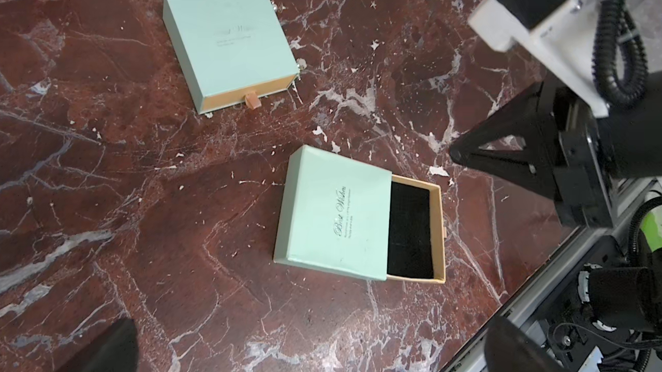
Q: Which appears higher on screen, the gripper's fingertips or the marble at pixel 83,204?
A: the marble at pixel 83,204
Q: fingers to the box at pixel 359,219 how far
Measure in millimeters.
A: 211
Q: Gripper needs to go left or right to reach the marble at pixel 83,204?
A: left
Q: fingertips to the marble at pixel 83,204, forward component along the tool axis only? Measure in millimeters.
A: 143
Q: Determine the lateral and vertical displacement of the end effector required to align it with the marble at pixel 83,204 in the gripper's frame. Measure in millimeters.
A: 165 left and 65 down
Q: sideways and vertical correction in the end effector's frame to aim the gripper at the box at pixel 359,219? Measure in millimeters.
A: 43 right and 106 down
